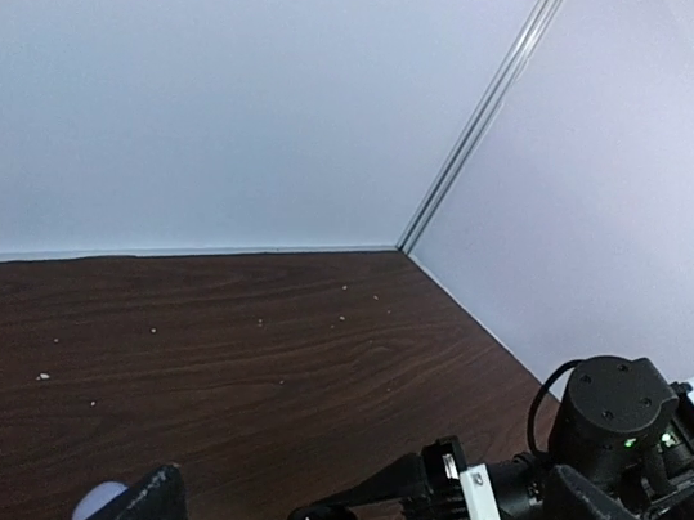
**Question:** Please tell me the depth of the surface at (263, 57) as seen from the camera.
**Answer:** around 50.5 centimeters

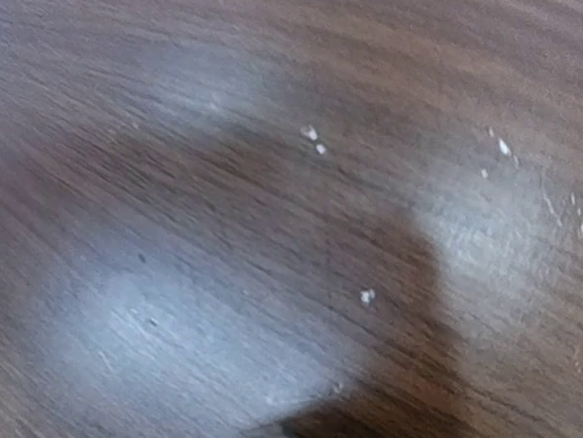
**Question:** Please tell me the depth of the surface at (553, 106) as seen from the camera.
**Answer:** around 9.6 centimeters

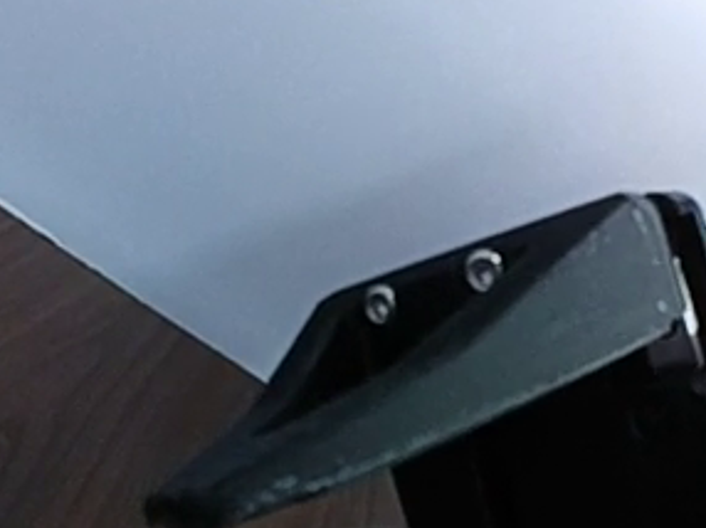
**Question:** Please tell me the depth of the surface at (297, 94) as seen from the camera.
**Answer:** around 69.3 centimeters

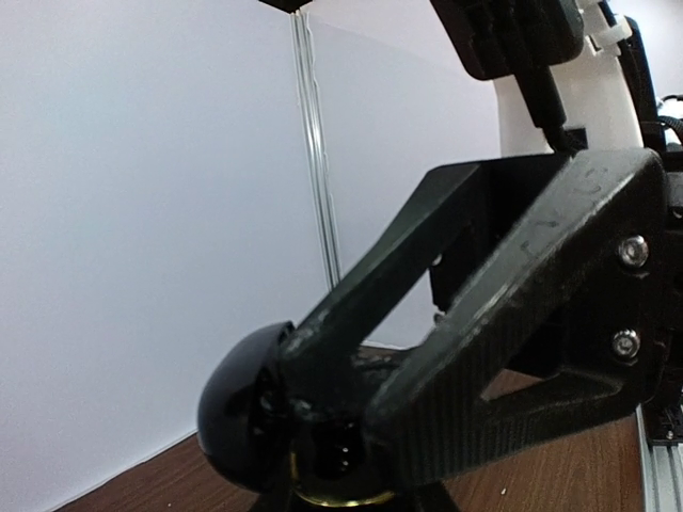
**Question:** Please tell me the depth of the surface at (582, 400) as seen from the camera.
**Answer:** around 5.8 centimeters

